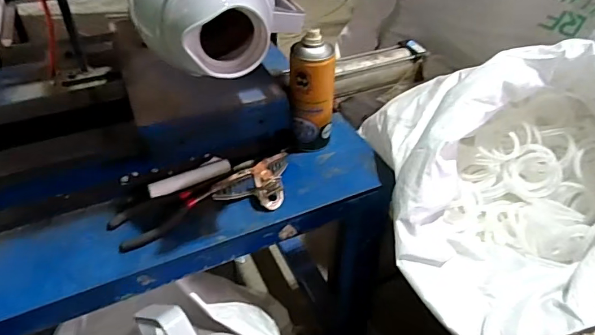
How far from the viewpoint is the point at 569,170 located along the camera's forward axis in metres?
0.62

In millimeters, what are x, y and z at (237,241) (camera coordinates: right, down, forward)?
(-77, 94, 573)

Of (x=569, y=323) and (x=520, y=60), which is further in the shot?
(x=520, y=60)

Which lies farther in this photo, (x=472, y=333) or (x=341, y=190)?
(x=341, y=190)

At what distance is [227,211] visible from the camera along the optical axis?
0.59m

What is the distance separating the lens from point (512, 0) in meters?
0.80

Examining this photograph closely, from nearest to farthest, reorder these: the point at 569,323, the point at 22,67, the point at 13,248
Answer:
1. the point at 569,323
2. the point at 13,248
3. the point at 22,67

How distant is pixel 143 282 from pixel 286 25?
1.144 ft

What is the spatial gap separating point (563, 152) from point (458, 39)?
1.190 ft

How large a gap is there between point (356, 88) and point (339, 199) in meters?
0.23

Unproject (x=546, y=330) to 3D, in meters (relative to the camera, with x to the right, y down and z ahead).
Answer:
(0.276, 0.179, 0.490)

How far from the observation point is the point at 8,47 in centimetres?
176.7

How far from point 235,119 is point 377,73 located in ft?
0.94

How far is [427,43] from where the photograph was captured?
95.7 centimetres

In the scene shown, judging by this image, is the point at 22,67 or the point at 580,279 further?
the point at 22,67

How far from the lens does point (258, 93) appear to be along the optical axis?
599 millimetres

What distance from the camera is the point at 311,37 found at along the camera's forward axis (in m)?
0.58

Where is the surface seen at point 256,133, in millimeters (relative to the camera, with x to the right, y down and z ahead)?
(-57, -48, 620)

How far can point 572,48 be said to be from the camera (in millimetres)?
579

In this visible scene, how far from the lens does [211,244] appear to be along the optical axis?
0.56m

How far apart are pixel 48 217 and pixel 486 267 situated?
573 mm

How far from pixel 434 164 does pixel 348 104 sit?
67.1 centimetres

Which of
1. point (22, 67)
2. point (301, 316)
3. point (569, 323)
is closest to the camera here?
point (569, 323)
